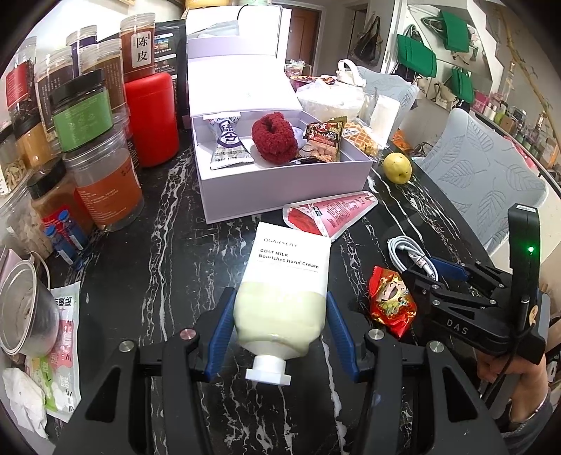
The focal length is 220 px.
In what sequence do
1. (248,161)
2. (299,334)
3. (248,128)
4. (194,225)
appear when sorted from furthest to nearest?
(248,128), (248,161), (194,225), (299,334)

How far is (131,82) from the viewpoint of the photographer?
0.637 feet

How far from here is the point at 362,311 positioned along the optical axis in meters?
0.181

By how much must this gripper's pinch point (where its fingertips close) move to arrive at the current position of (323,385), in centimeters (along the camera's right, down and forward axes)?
(3.4, 8.0, 0.5)

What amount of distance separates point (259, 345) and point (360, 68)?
1.125m

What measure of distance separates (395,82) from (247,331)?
96.8 centimetres

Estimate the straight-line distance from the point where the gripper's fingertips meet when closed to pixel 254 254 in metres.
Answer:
0.028

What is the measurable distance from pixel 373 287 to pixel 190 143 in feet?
1.288

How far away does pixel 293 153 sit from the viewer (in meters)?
0.305

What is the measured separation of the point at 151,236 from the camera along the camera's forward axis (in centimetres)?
21.3

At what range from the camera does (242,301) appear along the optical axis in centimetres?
10.8

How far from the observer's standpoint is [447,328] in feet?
0.384

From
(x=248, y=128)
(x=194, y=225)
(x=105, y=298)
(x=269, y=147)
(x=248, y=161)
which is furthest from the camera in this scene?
(x=248, y=128)

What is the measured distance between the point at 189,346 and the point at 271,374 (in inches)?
1.55

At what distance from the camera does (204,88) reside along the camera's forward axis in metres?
0.335

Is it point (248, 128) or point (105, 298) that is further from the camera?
point (248, 128)

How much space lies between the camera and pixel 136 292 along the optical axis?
0.168m

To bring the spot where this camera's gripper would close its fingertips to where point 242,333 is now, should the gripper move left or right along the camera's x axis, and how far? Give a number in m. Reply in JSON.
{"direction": "left", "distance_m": 0.017}

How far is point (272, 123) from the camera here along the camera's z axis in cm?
29.8

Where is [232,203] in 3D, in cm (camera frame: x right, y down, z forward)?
(-5.0, -3.6, 22.6)

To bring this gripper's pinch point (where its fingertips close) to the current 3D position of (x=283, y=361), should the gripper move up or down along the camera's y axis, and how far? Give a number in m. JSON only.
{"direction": "down", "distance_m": 0.026}

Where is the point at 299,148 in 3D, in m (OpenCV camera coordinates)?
(0.032, -0.140, 0.321)

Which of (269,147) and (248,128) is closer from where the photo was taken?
(269,147)

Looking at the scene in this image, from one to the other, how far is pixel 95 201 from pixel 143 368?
0.206m

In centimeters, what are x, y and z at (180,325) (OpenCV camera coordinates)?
(-8.3, 7.4, 15.6)

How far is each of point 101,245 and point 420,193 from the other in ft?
1.678

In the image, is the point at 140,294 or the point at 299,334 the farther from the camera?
the point at 140,294
